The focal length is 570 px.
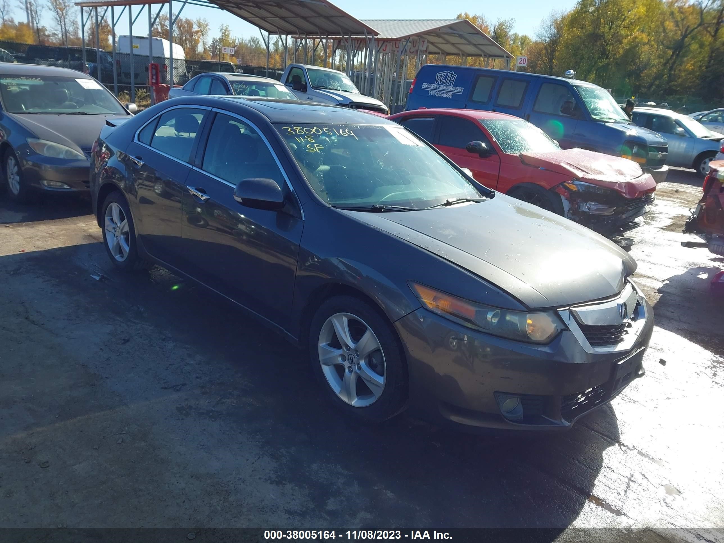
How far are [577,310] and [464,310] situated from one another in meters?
0.59

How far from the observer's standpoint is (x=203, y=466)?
9.14 feet

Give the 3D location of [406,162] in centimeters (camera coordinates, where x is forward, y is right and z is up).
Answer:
(415, 32, 79)

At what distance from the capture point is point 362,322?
306 centimetres

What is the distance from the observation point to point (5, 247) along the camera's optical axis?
571cm

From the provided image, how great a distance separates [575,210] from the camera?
6.68m

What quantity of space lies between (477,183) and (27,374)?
3.39 m

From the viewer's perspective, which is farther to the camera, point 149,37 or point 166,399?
point 149,37

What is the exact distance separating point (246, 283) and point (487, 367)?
5.77ft

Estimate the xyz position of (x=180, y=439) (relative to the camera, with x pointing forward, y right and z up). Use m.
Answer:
(2.97, -0.94, -0.88)

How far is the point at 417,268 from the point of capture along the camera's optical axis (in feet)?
9.43

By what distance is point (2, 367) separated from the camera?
354 cm

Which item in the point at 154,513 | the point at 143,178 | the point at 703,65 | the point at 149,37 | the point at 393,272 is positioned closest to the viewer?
the point at 154,513

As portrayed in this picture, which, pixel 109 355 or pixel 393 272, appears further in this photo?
pixel 109 355

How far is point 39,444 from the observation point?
9.39ft

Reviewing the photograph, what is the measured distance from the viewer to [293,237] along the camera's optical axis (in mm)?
3375

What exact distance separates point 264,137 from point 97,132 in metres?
4.71

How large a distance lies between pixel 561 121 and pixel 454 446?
8792 mm

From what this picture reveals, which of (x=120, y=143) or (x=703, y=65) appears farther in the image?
(x=703, y=65)

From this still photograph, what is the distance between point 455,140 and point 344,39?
18225 millimetres

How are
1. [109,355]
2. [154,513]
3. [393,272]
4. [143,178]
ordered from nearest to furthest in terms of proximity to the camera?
[154,513] < [393,272] < [109,355] < [143,178]

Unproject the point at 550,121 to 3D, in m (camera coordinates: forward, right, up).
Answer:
(10.57, 3.49, 2.78)

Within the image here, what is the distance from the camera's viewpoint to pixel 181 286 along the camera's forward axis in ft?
16.7
